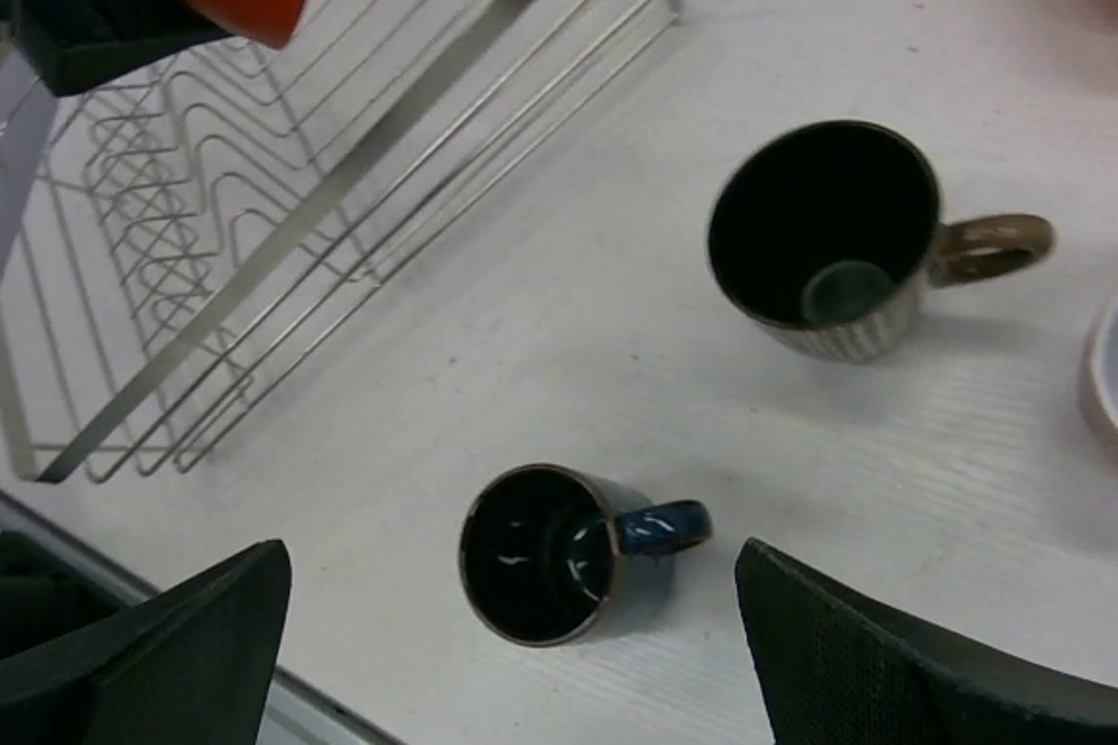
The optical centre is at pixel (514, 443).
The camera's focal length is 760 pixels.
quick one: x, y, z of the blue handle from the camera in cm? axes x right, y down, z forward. [5.2, 2.7, 25.0]
